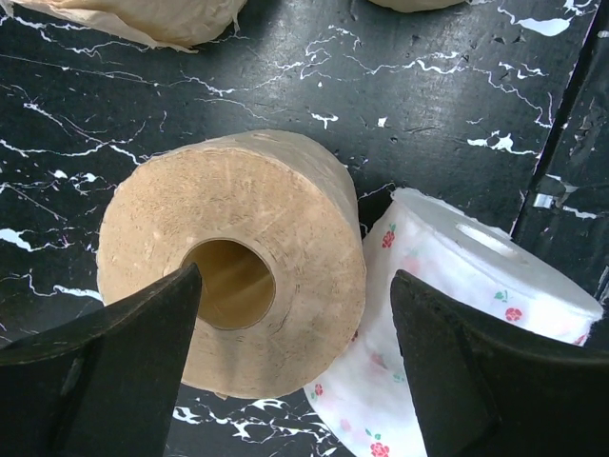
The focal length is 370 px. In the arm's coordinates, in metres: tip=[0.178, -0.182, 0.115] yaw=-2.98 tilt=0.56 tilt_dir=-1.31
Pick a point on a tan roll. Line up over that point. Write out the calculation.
Tan roll: at (257, 207)
Going straight down, the gripper lands at: (293, 278)
Offset right in the picture ≈ -0.012 m
Offset up in the picture ≈ 0.030 m
Picture right, in the arm's axes = (cos(yaw), sin(yaw)) = (cos(-2.98), sin(-2.98)) = (-0.987, -0.161)
Picture up, in the arm's axes = (-sin(yaw), cos(yaw)) = (0.161, -0.987)
Move = offset right · picture right + offset up · picture up = -0.012 · (-0.987, -0.161) + 0.030 · (0.161, -0.987) = (0.017, -0.028) m
Goal = tip + move = (0.178, -0.182) + (0.017, -0.028) = (0.195, -0.210) m
Length of the move = √(0.017² + (-0.028)²) = 0.033 m
Lined up to begin with (within 0.02 m)? 0.033 ≥ 0.02, so no
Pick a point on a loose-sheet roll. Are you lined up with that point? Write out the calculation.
Loose-sheet roll: at (423, 237)
Going straight down, the gripper lands at: (293, 278)
Offset right in the picture ≈ 0.051 m
Offset up in the picture ≈ 0.015 m
Picture right, in the arm's axes = (cos(yaw), sin(yaw)) = (cos(-2.98), sin(-2.98)) = (-0.987, -0.161)
Picture up, in the arm's axes = (-sin(yaw), cos(yaw)) = (0.161, -0.987)
Move = offset right · picture right + offset up · picture up = 0.051 · (-0.987, -0.161) + 0.015 · (0.161, -0.987) = (-0.048, -0.023) m
Goal = tip + move = (0.178, -0.182) + (-0.048, -0.023) = (0.130, -0.205) m
Length of the move = √((-0.048)² + (-0.023)²) = 0.053 m
Lined up (within 0.02 m)? 0.053 ≥ 0.02, so no
